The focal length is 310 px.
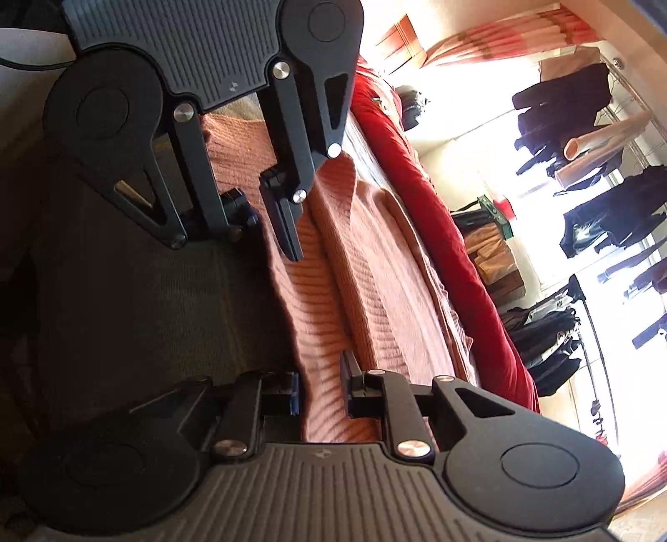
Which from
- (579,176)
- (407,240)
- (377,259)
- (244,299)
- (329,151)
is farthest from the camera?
(579,176)

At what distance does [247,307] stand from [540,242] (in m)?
2.685

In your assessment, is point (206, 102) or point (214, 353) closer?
point (206, 102)

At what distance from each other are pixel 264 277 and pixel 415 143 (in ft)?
9.016

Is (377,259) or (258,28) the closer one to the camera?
(258,28)

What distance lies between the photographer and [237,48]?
7.2cm

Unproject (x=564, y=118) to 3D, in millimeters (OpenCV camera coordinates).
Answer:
(1718, -1200, 1454)

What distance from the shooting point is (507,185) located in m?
2.233

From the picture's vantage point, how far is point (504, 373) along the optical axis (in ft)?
2.369

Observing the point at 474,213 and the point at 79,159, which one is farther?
the point at 474,213

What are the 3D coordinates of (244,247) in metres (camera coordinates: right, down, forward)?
(-0.042, -0.021, 0.162)

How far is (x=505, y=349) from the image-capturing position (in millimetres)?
745

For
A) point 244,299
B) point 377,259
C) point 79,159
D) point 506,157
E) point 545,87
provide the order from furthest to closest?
1. point 506,157
2. point 545,87
3. point 377,259
4. point 244,299
5. point 79,159

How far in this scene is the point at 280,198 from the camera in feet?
0.405

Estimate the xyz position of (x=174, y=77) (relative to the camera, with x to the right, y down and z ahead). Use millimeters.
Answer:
(-44, -62, 69)

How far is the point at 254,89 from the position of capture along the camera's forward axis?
0.291 feet

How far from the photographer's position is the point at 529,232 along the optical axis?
2133 mm

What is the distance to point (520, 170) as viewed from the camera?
6.641 ft

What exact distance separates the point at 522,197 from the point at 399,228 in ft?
7.903

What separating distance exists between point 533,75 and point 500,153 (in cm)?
84.0

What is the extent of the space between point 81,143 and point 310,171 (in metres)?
0.088

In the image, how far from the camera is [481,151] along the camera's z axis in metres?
2.366

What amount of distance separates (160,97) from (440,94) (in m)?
2.456
